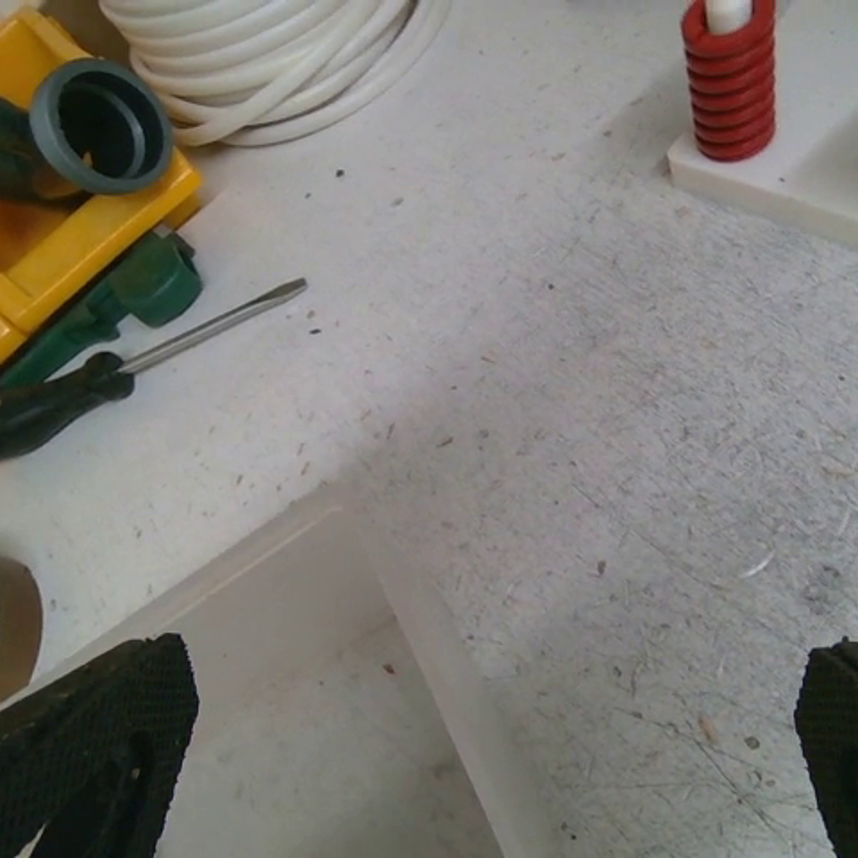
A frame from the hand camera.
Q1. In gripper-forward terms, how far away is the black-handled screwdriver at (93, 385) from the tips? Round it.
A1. 23 cm.

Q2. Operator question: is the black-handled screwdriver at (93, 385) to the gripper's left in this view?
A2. Yes.

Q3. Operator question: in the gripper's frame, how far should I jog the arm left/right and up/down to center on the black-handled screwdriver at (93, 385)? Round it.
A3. 19 cm to the left, then 5 cm down.

